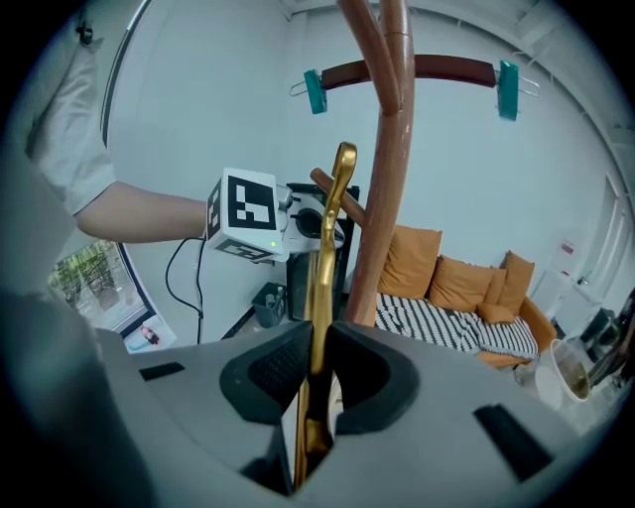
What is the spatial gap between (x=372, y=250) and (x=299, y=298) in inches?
40.10

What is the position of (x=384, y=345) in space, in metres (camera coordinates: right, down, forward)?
(0.032, 0.050, 0.067)

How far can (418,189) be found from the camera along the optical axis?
88.1 centimetres

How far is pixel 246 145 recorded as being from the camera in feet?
2.556

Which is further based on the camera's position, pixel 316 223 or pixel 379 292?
pixel 379 292

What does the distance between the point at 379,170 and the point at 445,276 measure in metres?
1.135

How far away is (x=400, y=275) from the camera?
981mm

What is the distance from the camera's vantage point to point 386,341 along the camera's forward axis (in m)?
0.071

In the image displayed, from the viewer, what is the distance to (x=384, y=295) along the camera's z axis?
102.8 cm

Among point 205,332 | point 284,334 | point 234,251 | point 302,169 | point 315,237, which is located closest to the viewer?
point 284,334

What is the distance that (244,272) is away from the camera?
0.992 m

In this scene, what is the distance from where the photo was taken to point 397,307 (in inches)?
36.11

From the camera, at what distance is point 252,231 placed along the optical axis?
0.130 metres

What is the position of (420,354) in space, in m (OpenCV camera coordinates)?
(0.046, 0.049, 0.055)

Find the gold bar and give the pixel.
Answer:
(322, 288)

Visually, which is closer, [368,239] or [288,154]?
[368,239]

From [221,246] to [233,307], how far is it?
3.382 feet

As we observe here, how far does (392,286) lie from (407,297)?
15.0cm
